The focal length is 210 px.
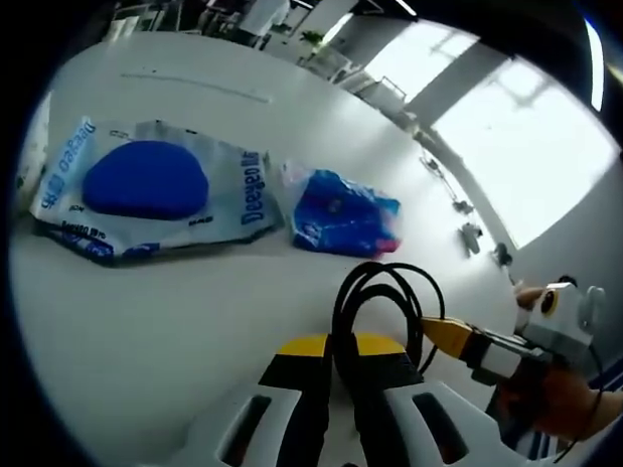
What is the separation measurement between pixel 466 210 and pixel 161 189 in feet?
3.408

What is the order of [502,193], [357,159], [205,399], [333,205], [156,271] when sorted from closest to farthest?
[205,399]
[156,271]
[333,205]
[357,159]
[502,193]

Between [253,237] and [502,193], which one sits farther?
[502,193]

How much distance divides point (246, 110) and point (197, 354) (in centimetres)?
29.8

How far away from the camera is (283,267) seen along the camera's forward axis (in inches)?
6.17

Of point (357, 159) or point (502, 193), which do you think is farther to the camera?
point (502, 193)

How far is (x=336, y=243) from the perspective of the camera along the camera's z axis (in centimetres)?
19.5

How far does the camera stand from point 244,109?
0.858 ft

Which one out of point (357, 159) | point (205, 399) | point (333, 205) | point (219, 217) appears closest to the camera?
point (205, 399)

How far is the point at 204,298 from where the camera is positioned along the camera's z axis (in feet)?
0.371

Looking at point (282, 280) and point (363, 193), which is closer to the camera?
point (282, 280)

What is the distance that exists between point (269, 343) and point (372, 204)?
0.577 ft

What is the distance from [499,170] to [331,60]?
2.514 meters

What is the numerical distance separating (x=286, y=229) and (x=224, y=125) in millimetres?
157

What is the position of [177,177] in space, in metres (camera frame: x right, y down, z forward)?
(-0.102, -0.043, 0.135)

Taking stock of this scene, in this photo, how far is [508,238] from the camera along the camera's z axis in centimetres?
130.9

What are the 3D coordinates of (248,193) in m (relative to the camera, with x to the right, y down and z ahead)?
(-0.049, -0.031, 0.159)

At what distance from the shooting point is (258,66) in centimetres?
43.3

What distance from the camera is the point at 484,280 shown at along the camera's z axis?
452 mm

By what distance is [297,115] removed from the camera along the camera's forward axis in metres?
0.339

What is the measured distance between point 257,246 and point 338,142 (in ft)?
0.919

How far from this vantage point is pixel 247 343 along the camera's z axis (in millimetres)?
111

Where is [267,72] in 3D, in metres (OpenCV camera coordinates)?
(-0.127, -0.414, 0.431)
